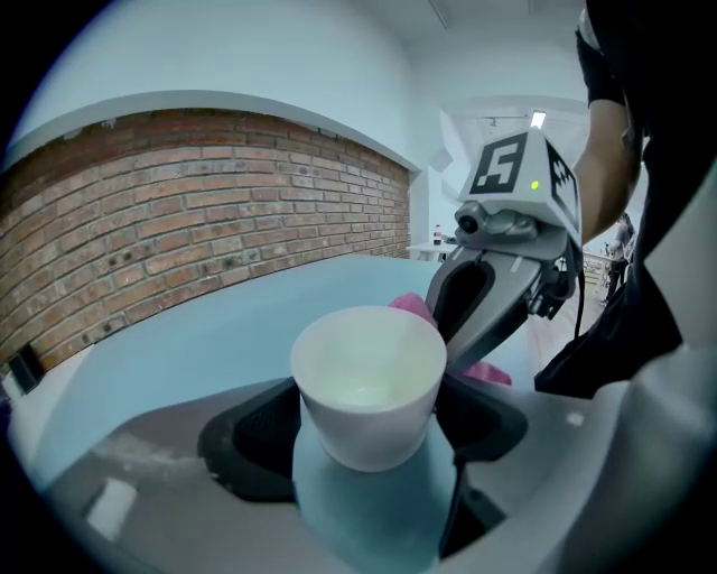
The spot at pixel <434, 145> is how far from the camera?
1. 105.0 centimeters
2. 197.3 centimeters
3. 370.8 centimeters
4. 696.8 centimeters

1

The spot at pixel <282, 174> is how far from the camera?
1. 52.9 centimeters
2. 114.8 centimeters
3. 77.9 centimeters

1

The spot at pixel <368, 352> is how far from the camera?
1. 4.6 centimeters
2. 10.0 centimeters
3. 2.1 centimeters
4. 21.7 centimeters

2

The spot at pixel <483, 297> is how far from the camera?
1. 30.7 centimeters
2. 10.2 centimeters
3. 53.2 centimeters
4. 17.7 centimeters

2

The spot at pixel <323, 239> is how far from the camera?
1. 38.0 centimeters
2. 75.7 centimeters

2

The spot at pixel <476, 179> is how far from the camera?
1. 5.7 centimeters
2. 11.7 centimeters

2

